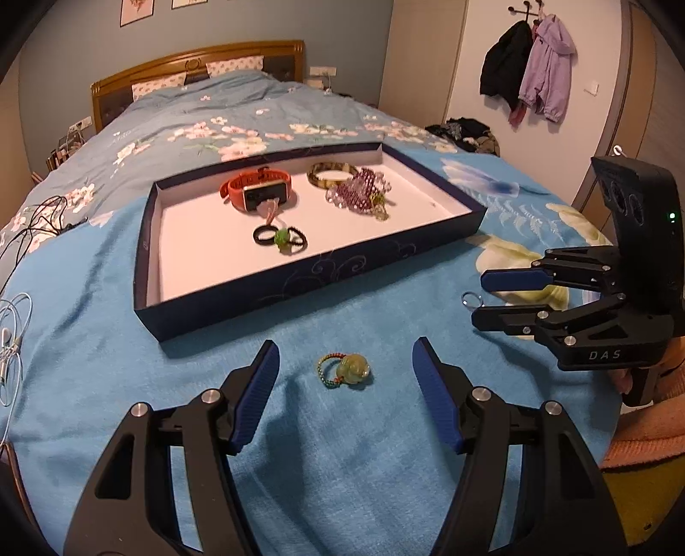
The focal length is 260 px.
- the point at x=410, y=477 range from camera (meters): 0.097
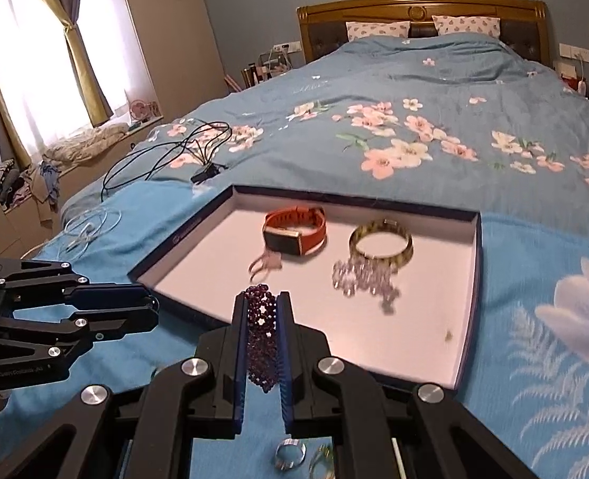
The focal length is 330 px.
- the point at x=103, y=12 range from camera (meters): 1.835
